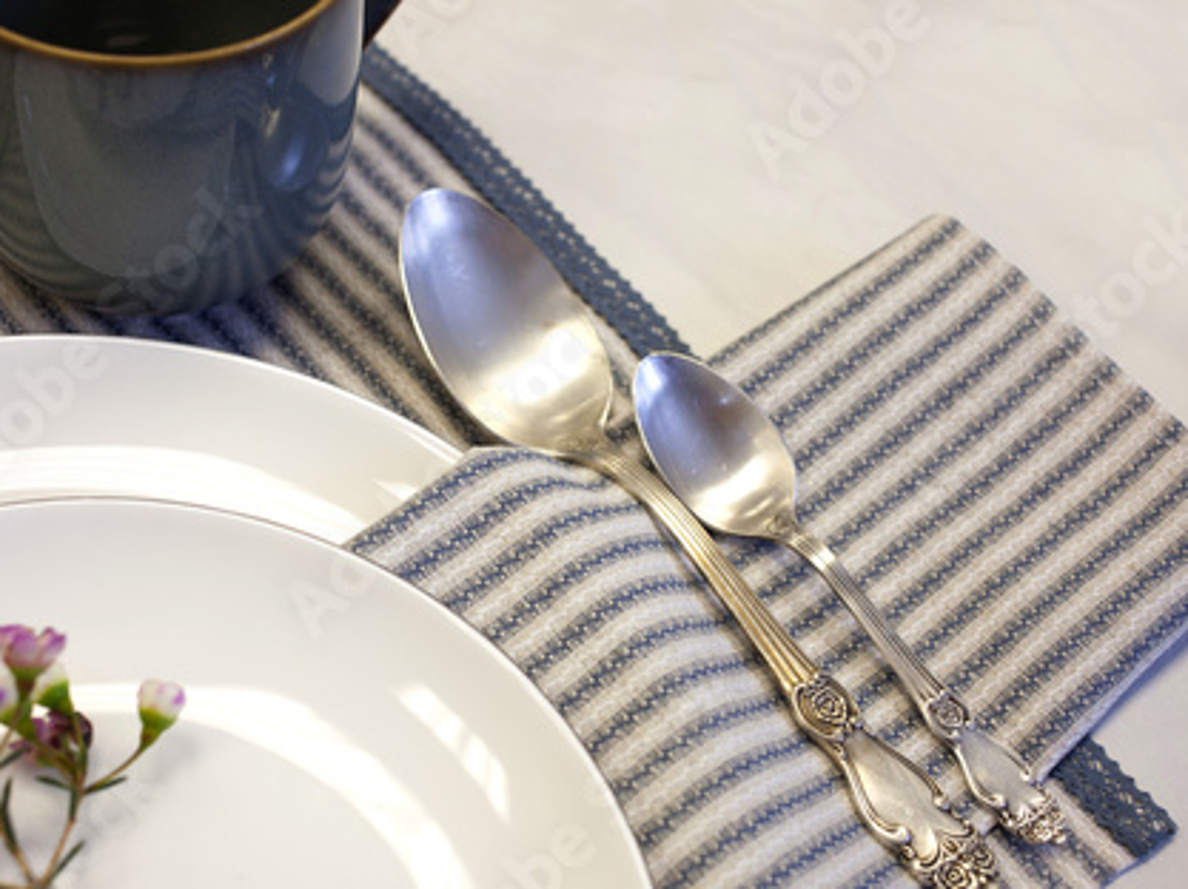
Q1. How long does the second silver spoon at [762, 508] measure from end to end?
A1. Roughly 131 mm at its longest.

Q2. So how far is the ornate spoon handle at [830, 710] from the second silver spoon at [762, 508]?
A2. Just about 49 mm.

Q3. What distance separates the silver spoon at [565, 414] from the camera?
A3. Close to 451 mm.

